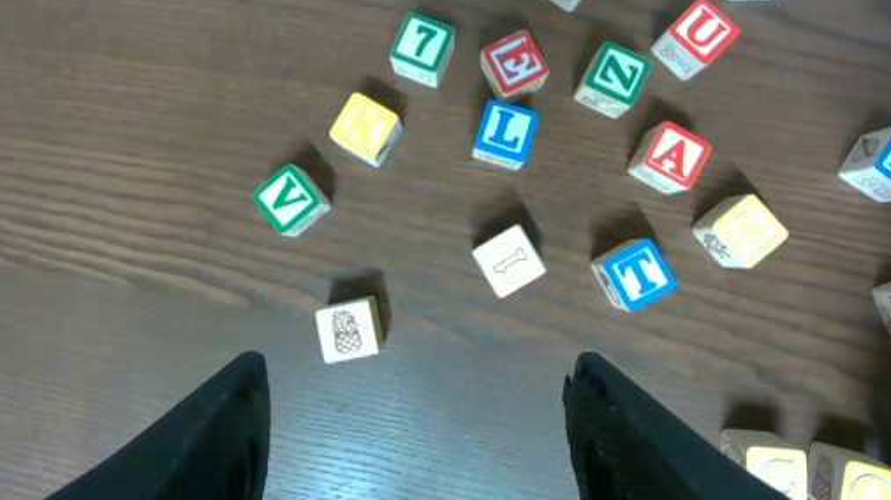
Looking down the gripper's axis, the fingertips are behind the pineapple-print cube at pixel (351, 335) by seven inches.
To line up with the pineapple-print cube at pixel (351, 335), the gripper must shift left.
